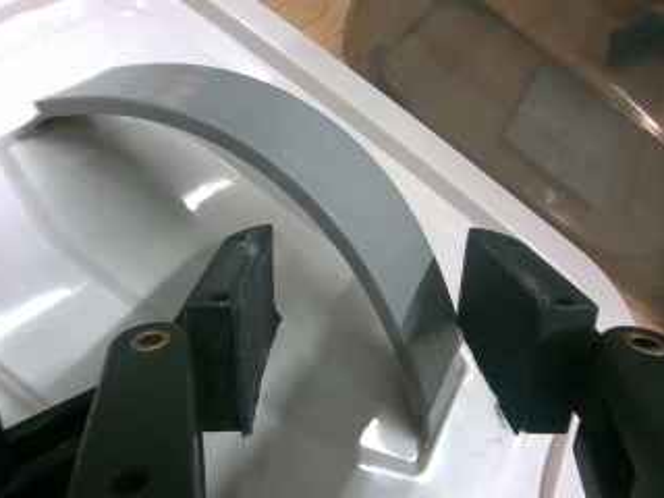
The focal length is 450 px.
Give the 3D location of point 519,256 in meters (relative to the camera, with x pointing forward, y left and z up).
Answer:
(0.084, -0.035, -0.001)

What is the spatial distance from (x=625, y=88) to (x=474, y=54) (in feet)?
0.335

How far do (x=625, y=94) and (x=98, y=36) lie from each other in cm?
26.0

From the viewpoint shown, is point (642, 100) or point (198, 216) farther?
point (642, 100)

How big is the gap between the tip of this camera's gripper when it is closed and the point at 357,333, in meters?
0.024

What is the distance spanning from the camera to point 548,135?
20.3 cm

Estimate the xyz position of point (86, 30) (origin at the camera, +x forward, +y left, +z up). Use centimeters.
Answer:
(14.2, 7.9, 7.0)

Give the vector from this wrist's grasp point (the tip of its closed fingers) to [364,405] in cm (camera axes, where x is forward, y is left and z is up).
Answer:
(0.8, 0.1, -3.5)

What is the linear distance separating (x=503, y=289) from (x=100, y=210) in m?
0.100

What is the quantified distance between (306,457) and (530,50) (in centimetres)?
22.6

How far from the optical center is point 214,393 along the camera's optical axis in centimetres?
7.1

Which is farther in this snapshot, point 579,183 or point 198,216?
point 579,183

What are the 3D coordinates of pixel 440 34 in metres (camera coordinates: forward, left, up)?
(0.211, -0.051, 0.101)

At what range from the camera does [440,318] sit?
0.309ft

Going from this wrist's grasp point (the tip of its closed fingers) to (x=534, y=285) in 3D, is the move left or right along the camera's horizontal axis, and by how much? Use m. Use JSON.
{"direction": "right", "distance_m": 0.024}

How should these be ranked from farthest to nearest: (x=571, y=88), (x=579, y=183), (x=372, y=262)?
(x=571, y=88), (x=579, y=183), (x=372, y=262)

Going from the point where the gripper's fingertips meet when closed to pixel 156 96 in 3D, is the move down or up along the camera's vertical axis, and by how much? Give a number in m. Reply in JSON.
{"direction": "up", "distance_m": 0.038}

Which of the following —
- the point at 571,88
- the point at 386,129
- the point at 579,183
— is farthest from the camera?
the point at 571,88

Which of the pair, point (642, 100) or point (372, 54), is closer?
point (372, 54)

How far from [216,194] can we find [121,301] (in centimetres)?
4.1

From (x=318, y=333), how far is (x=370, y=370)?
18 mm

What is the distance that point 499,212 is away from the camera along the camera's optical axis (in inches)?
6.56

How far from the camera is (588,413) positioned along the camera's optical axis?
2.74 inches

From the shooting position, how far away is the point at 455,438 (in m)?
0.123

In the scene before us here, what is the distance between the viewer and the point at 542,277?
7.7 cm

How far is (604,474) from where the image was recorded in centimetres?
6.4

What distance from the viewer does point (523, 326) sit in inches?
2.95
